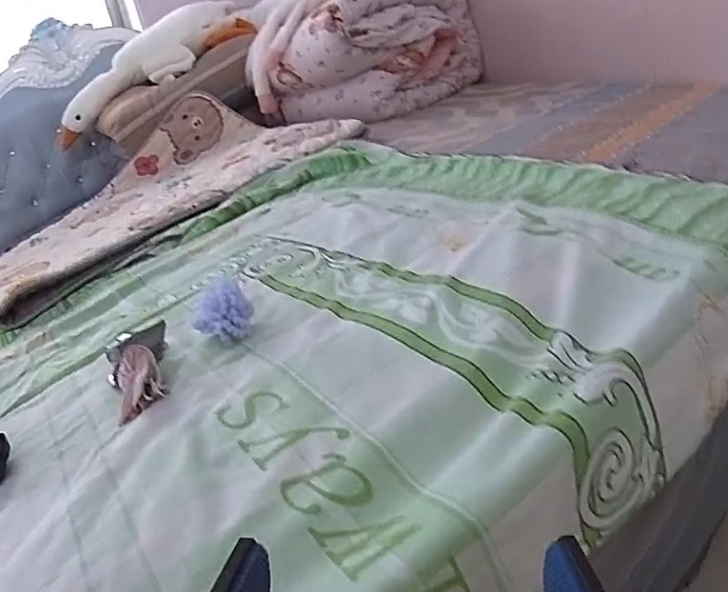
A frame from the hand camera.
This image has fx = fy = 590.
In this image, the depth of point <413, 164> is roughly 41.0 in.
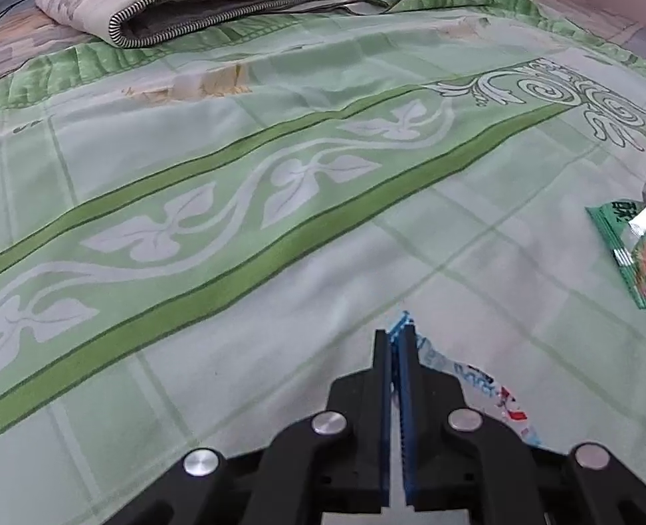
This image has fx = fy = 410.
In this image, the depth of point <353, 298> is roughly 6.7 in.
